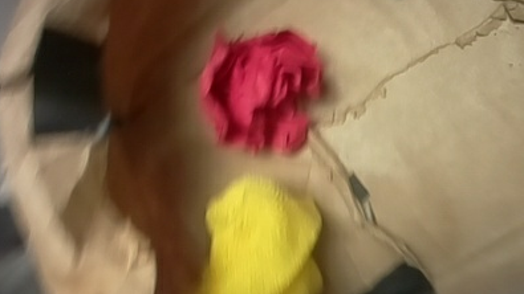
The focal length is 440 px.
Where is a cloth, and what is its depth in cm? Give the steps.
Pixel: (258, 78)
Edges: (261, 36), (261, 147)
Span in the image = 147 − 36 = 111 px
True span ≈ 5.0 cm
Depth = focal length × true span ÷ span in the image = 440 × 5.0 ÷ 111 = 19.8 cm
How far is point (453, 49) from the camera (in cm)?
20.3
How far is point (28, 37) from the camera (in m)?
0.135
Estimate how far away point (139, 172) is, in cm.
23.4
